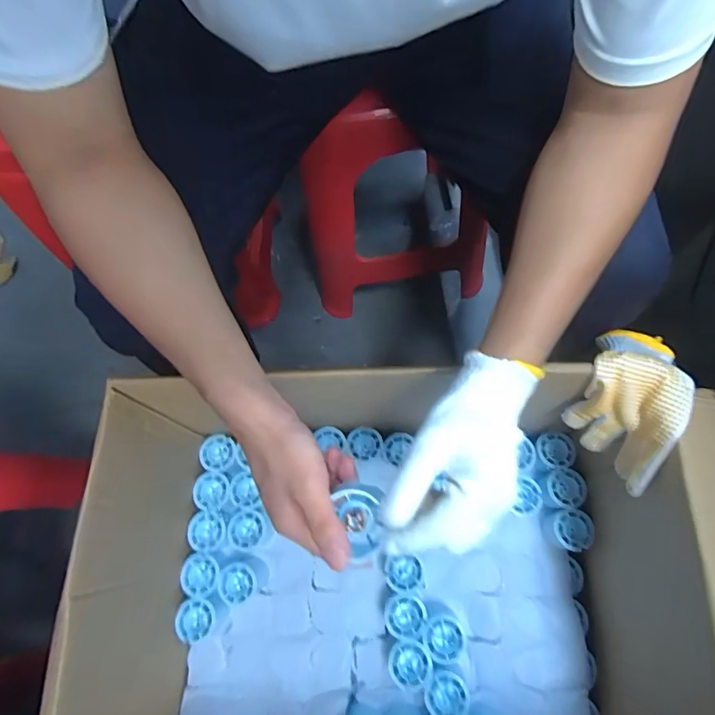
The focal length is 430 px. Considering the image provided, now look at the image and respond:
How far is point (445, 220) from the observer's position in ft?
3.425

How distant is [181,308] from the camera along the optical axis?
0.329 meters

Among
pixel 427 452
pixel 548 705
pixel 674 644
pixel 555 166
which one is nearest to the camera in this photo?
pixel 427 452

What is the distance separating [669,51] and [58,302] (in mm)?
1330

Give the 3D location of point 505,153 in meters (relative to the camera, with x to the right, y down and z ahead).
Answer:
(0.141, -0.192, 0.411)

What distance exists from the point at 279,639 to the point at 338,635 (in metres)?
0.089

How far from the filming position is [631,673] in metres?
0.457

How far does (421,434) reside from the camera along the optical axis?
0.304 metres

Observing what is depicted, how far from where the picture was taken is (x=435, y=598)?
60.3 centimetres

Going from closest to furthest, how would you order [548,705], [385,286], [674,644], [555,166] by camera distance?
[555,166], [674,644], [548,705], [385,286]

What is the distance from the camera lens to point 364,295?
0.991 m

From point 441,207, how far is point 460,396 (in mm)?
887

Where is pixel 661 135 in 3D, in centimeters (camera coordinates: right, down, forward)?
(21.7, -15.7, 30.3)

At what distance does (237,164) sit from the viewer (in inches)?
17.57

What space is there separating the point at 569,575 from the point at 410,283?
65.0 cm

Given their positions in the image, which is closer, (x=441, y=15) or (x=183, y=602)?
(x=441, y=15)

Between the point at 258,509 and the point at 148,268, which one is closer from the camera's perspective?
the point at 148,268

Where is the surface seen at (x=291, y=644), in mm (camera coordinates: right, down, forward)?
(-93, 412, 602)

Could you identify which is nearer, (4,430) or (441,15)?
(441,15)

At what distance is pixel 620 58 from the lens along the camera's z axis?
10.99 inches

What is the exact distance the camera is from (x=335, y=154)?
62.1 centimetres

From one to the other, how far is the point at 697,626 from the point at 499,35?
1.763 feet

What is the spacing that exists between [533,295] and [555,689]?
558 mm
